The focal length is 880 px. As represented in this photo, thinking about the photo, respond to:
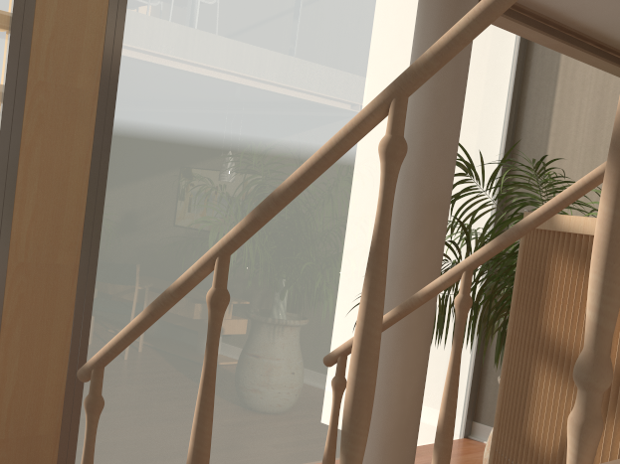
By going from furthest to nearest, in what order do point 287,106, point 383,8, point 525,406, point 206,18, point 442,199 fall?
point 383,8 → point 287,106 → point 206,18 → point 442,199 → point 525,406

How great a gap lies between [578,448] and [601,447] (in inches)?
49.6

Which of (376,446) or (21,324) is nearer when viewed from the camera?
(376,446)

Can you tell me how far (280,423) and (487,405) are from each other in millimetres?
2057

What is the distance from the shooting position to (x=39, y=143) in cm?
383

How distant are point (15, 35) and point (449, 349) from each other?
3840 mm

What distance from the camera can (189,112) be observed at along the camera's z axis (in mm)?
4423

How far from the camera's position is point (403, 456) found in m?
3.03

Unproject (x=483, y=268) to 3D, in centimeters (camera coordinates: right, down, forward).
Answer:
(102, 22, 525)

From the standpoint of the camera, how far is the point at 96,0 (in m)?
3.96

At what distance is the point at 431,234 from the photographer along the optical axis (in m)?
3.00

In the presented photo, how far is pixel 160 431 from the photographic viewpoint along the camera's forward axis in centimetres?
452

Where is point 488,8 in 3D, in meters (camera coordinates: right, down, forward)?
(0.29, -0.36, 1.45)

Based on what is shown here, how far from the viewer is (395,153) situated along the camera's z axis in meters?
1.56

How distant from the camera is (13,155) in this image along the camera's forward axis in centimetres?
375

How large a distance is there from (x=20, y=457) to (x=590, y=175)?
2856mm

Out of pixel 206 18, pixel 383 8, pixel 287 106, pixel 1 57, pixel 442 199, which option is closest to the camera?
pixel 442 199

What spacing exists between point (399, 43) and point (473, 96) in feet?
2.90

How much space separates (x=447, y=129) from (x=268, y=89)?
6.47 feet

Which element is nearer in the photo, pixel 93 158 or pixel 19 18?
pixel 19 18

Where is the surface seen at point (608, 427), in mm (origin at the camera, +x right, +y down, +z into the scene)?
(805, 530, 2422)

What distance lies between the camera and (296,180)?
172 cm

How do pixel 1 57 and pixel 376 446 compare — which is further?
pixel 1 57
